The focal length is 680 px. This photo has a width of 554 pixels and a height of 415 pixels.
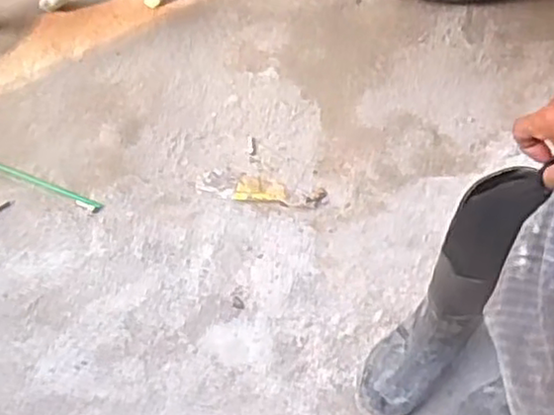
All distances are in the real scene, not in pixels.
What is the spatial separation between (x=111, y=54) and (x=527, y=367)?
3.714 feet

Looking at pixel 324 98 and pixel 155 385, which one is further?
pixel 324 98

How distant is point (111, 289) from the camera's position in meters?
1.122

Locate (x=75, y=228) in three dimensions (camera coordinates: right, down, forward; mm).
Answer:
(-351, 37, 1176)

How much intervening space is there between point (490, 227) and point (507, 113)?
629 millimetres

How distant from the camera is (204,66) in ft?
4.215

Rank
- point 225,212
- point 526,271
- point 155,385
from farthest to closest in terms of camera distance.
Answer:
point 225,212
point 155,385
point 526,271

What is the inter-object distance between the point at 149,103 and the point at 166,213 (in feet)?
0.751

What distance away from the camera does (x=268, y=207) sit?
3.914 ft

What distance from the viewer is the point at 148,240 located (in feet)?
3.802

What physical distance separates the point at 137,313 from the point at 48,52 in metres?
0.554

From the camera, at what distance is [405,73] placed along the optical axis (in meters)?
1.312

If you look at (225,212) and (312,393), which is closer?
(312,393)

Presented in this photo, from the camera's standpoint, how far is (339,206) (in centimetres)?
119.3

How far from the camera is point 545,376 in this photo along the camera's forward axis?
0.281 meters

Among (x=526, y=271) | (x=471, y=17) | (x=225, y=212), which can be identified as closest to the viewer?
(x=526, y=271)

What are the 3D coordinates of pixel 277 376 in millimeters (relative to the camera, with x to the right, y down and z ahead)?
(-1, 255, 1053)

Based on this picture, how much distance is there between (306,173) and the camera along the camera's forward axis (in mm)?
1212

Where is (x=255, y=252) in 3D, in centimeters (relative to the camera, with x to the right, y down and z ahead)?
(-3.7, 7.5, 115.6)

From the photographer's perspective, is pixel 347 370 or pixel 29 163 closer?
pixel 347 370

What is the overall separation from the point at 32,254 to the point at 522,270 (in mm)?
976

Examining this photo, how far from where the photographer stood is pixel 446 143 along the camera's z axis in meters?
1.260

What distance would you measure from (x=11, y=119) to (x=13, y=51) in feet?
0.484
